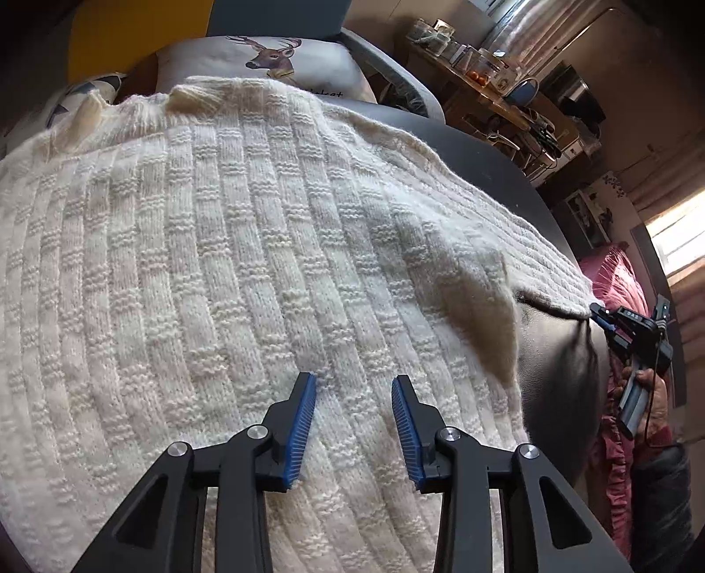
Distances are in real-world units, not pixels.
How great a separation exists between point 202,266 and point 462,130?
1058 mm

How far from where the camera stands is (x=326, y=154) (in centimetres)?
17.6

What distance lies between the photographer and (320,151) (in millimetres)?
174

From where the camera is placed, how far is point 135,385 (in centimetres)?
8.4

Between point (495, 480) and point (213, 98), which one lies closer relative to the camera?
point (495, 480)

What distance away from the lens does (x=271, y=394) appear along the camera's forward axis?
10.9 cm

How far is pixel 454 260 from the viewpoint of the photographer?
0.529 ft

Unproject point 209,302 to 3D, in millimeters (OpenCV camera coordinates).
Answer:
(-65, -3, 112)

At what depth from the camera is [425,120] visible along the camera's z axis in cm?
31.6

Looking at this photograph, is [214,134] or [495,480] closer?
[495,480]

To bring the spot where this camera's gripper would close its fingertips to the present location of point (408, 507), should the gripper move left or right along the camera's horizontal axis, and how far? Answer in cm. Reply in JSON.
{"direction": "right", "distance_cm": 2.8}

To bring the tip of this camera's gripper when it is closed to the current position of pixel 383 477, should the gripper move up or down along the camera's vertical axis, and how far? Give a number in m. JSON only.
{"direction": "down", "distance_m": 0.045}

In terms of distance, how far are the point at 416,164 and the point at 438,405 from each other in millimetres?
203

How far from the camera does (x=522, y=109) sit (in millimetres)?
1001

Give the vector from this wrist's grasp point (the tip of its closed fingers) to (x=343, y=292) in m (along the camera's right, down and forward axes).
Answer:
(-0.005, -0.044, 0.011)

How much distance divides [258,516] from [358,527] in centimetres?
7.6

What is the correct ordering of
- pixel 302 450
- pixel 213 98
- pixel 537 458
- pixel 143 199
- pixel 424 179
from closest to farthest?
1. pixel 537 458
2. pixel 302 450
3. pixel 143 199
4. pixel 213 98
5. pixel 424 179

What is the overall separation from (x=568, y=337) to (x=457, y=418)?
246 millimetres

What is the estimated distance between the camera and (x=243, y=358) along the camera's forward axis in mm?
110

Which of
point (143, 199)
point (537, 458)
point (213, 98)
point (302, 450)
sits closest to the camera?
point (537, 458)

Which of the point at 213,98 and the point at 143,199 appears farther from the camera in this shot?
the point at 213,98

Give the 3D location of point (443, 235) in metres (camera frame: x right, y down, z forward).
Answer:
(0.060, -0.049, 0.169)

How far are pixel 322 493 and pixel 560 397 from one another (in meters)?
0.261

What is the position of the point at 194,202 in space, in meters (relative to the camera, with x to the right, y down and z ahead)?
(-0.088, -0.059, 0.124)

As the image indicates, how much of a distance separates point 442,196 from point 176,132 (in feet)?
0.724

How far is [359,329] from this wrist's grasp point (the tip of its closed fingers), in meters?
0.025

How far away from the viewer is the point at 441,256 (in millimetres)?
163
